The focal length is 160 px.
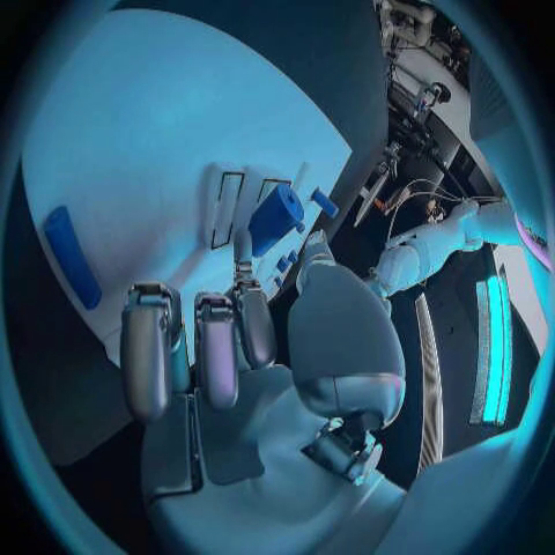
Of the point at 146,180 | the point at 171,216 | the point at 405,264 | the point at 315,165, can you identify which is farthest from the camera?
the point at 405,264

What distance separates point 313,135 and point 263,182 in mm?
90

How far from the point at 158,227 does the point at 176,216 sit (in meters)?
0.014

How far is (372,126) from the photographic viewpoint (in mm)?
249

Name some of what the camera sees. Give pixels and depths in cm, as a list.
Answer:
- small blue block [291,258]: 31.9 cm

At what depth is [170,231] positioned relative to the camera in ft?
0.319

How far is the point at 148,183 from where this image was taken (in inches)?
2.60

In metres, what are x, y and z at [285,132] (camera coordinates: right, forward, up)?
(0.010, 0.116, 0.104)

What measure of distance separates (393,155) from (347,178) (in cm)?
108.9

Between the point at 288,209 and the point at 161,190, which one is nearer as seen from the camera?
the point at 161,190

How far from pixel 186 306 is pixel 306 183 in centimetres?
20.1

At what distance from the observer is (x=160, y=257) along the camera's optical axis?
0.102 m

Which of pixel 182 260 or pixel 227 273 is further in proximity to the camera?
pixel 227 273

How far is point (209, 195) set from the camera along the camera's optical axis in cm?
10.6

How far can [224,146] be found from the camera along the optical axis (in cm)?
8.9

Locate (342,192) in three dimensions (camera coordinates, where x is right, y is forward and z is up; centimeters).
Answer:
(18.7, 37.3, 18.3)

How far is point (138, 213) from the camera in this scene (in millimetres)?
70

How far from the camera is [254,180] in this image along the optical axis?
11.1 centimetres
